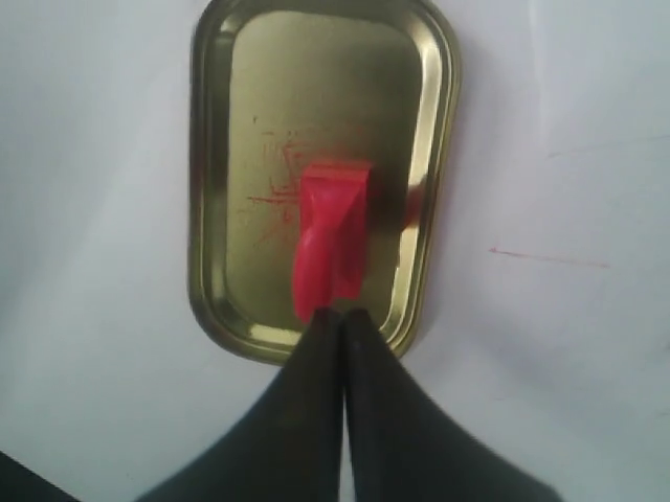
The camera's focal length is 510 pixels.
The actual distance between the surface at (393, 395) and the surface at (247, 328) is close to 12.9 cm.
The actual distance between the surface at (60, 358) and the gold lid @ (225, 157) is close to 11.8 cm.
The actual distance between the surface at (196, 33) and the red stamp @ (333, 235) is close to 9.0 cm.
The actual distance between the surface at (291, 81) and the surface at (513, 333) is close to 12.0 cm.
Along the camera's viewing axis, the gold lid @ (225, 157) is 18.8 cm out.
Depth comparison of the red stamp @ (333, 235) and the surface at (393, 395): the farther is the red stamp @ (333, 235).
